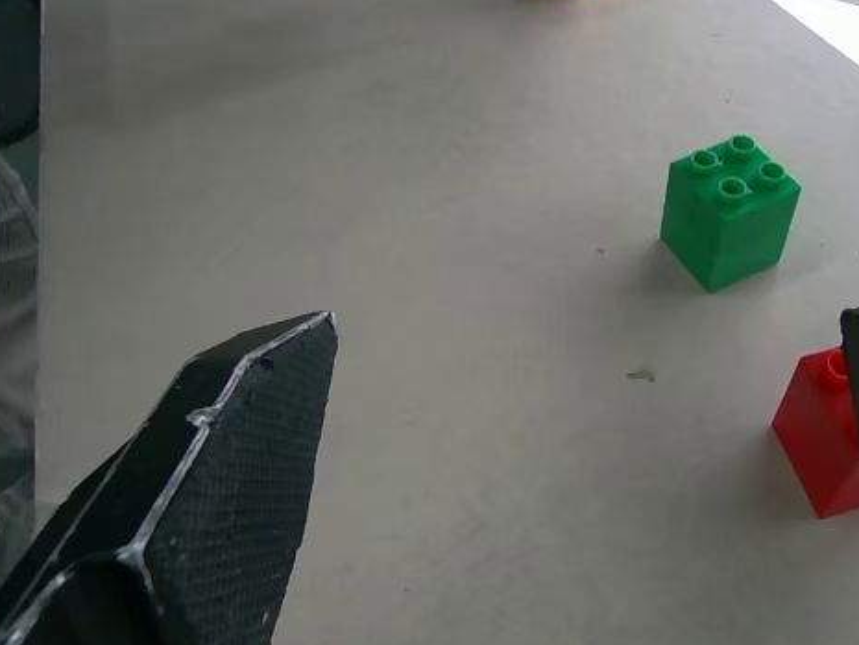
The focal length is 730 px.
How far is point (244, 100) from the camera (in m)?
0.324
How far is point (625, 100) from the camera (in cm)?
31.3
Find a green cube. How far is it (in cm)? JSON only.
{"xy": [730, 204], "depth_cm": 22.0}
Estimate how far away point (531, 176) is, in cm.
28.3
